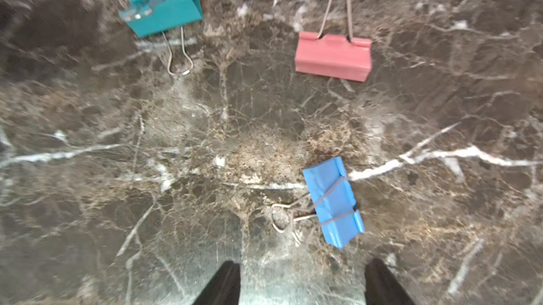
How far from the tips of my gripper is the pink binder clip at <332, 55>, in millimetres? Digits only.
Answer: 126
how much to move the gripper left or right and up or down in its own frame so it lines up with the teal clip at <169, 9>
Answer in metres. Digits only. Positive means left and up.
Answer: (+0.092, +0.083)
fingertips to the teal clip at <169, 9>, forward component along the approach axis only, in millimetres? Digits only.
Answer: 128
